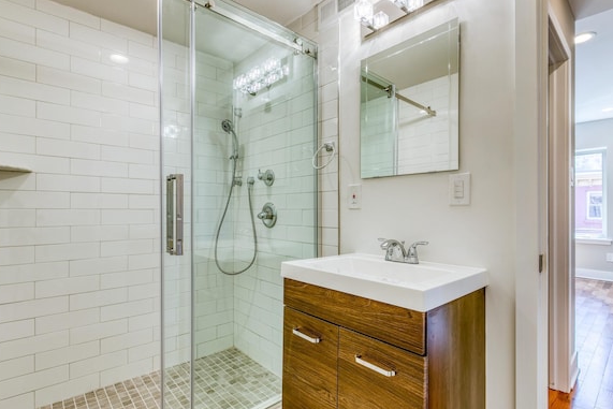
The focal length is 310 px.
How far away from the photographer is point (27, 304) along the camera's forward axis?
188 centimetres

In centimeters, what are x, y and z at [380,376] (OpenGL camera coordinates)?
(24, -56, -100)

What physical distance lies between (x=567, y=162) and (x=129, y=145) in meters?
2.90

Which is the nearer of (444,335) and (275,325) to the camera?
(444,335)

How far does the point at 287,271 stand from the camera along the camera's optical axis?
138cm

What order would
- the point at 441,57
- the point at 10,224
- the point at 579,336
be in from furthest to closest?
the point at 579,336 > the point at 10,224 > the point at 441,57

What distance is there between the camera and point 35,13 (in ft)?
6.37

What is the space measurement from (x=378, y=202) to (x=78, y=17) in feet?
7.43

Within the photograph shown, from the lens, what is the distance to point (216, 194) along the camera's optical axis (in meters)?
1.73

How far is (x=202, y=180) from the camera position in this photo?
5.29 ft

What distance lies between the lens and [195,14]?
1557mm

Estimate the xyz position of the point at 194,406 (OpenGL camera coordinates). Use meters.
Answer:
(-0.53, -0.95, -1.47)

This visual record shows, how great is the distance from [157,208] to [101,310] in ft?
2.57

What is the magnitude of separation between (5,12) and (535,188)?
287 centimetres

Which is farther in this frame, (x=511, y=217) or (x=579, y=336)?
(x=579, y=336)

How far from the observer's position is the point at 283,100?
204 centimetres

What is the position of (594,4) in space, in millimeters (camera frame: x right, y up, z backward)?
(1762, 1220, -1912)

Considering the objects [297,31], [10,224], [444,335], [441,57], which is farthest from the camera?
[297,31]

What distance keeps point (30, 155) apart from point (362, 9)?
2099mm

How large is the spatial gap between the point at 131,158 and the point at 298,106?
128cm

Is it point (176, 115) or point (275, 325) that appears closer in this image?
point (176, 115)

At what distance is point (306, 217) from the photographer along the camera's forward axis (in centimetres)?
201

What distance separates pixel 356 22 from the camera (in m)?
1.82
